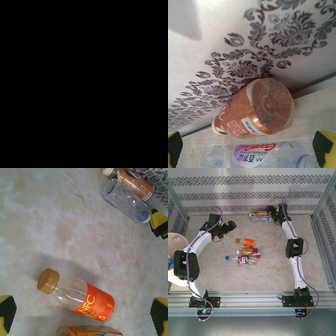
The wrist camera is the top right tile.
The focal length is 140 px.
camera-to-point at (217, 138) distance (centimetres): 28.7
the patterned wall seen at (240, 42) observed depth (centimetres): 10.2
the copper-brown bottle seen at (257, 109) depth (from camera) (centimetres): 11.9
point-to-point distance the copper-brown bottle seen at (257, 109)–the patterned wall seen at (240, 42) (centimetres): 5.7
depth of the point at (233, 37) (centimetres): 9.7
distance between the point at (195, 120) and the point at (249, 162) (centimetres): 24.1
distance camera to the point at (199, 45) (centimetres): 10.2
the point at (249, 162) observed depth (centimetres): 12.3
